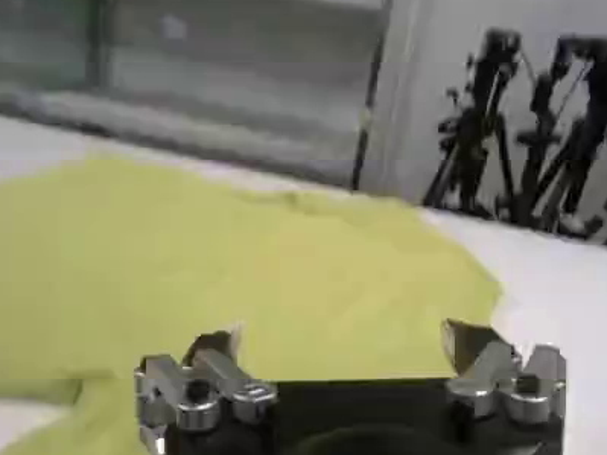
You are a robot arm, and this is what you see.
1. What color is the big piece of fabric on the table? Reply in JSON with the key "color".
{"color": "yellow-green"}
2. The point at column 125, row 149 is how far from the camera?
Approximately 74.0 centimetres
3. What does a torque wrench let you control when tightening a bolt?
The tightening torque
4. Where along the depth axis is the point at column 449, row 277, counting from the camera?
Approximately 46.4 centimetres
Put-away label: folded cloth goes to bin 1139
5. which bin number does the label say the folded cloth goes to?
The label says bin 1139.
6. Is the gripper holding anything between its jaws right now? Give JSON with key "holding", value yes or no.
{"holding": "no"}
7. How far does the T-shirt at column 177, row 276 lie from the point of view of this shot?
Approximately 40.9 centimetres
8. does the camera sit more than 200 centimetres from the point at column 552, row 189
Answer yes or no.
No
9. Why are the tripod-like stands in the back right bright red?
They aren't red, the stands at the back right are black.
